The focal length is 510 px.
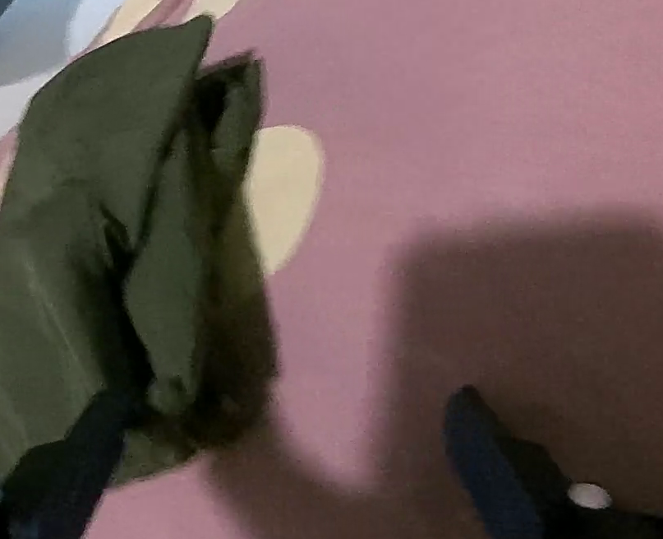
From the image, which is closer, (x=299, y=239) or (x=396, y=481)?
(x=396, y=481)

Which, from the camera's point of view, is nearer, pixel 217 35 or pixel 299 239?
pixel 299 239

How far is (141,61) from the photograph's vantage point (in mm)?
211

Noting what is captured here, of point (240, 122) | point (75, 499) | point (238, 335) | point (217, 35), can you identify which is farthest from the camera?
point (217, 35)

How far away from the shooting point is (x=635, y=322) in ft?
0.336

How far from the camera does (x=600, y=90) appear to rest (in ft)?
0.436

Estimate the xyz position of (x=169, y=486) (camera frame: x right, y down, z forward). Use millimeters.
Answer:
(-54, 74, 157)

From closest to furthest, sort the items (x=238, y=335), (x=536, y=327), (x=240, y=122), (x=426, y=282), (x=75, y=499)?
(x=75, y=499) → (x=536, y=327) → (x=426, y=282) → (x=238, y=335) → (x=240, y=122)

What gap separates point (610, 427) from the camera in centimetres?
9.6

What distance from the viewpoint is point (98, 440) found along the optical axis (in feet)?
0.304

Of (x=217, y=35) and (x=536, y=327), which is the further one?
(x=217, y=35)

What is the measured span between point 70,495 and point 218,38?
0.950 feet

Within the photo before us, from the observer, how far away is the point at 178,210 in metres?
0.163

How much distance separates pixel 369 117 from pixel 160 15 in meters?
0.294

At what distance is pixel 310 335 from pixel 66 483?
0.089 meters

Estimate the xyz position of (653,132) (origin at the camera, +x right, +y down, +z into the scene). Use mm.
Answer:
(90, -38, 118)

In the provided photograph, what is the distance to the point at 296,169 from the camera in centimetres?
19.5

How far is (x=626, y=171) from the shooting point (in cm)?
11.9

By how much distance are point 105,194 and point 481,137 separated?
0.422 ft

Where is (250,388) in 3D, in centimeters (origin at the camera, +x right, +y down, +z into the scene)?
(-2.5, 3.8, 15.8)

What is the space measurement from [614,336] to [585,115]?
0.220 ft

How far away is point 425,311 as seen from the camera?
0.137 m

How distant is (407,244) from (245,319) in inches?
2.45
